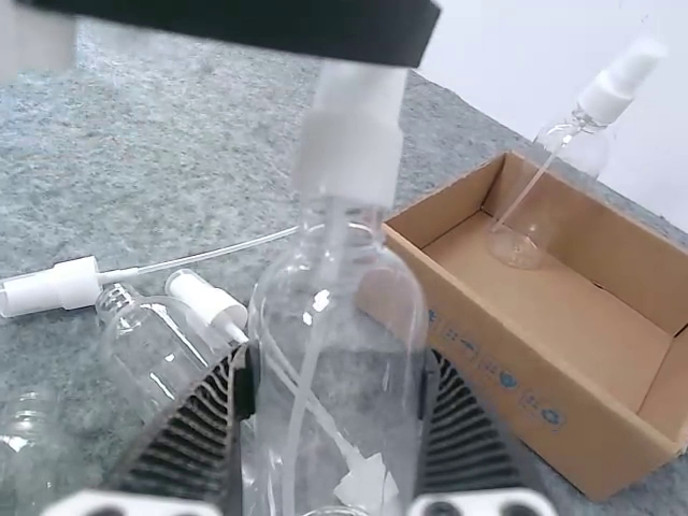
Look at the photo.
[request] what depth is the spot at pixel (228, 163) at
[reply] 33.1 cm
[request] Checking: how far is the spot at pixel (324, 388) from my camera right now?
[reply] 10.9 cm
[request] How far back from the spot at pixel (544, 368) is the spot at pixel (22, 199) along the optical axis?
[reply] 6.8 cm
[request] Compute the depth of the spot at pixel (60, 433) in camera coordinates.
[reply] 18.6 cm
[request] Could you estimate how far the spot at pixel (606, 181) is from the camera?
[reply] 43.9 cm
